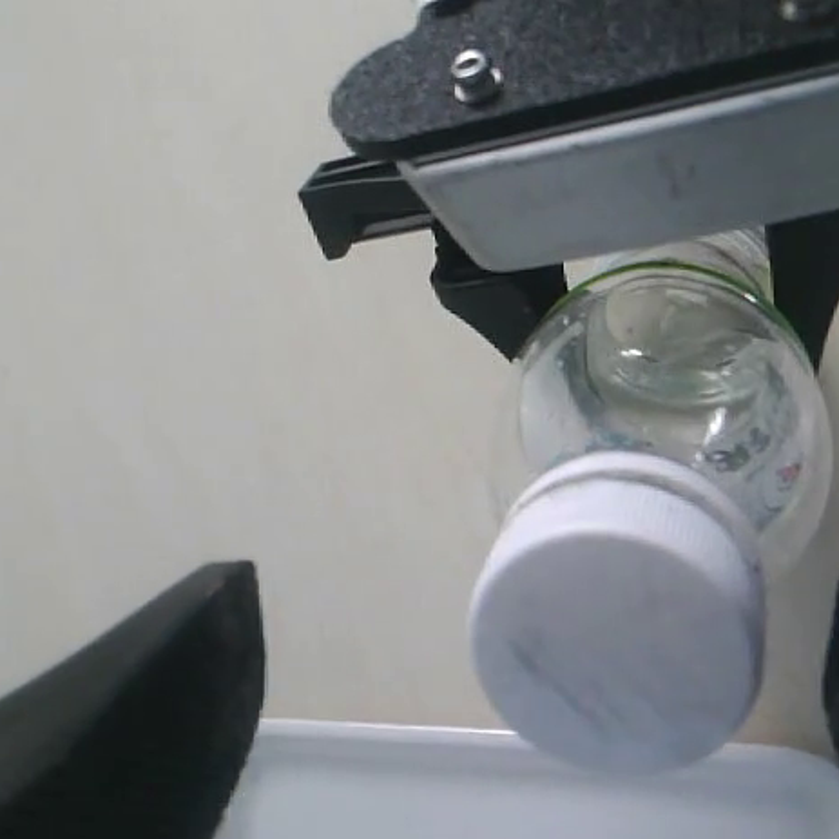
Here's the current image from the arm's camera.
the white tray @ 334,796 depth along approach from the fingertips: 0.20 meters
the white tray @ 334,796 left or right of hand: left
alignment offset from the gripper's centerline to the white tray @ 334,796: 0.09 meters to the left, 0.22 meters down
